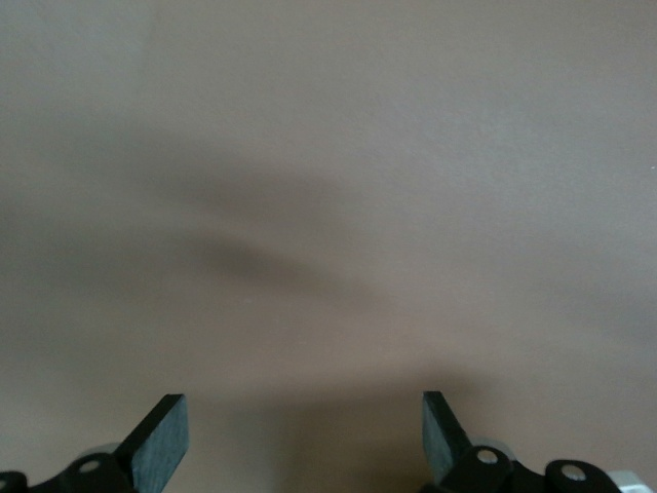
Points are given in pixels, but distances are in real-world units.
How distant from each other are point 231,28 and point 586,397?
1.485 ft

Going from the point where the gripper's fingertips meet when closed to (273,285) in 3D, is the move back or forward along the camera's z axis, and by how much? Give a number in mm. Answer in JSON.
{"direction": "forward", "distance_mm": 192}

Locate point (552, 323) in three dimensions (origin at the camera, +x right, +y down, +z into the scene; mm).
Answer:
(200, 65, 358)

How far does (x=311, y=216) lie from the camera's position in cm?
34.1

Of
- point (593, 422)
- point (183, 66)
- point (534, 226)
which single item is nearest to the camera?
point (183, 66)

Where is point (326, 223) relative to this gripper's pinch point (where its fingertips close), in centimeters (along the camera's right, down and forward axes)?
(0.6, -8.6, 17.8)

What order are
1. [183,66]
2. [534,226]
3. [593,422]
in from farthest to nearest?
[593,422]
[534,226]
[183,66]

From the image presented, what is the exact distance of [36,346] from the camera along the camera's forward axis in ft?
1.232

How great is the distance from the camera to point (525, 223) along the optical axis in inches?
13.33

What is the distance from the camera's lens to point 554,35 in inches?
12.01

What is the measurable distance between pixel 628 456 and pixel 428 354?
0.227 metres

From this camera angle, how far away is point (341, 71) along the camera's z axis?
1.030ft

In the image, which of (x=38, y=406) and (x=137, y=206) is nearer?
(x=137, y=206)

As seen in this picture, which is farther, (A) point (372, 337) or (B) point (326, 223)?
(A) point (372, 337)

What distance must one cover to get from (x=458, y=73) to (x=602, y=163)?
142 mm

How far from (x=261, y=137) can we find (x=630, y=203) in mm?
315

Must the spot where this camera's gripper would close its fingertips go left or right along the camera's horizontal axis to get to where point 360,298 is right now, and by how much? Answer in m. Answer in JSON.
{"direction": "right", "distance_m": 0.036}

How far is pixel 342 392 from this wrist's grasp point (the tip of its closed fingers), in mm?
228

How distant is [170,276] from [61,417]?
19.4 cm

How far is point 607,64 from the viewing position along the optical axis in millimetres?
309

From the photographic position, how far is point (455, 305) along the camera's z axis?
356 millimetres

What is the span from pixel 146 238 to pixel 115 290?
5.9 centimetres

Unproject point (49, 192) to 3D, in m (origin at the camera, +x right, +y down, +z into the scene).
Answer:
(-0.244, -0.051, 0.341)

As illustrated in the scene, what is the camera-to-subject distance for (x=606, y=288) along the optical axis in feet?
1.148

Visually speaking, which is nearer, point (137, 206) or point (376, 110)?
point (376, 110)

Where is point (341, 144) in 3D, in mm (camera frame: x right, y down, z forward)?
(8, -88, 327)

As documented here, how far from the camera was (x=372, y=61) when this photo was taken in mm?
312
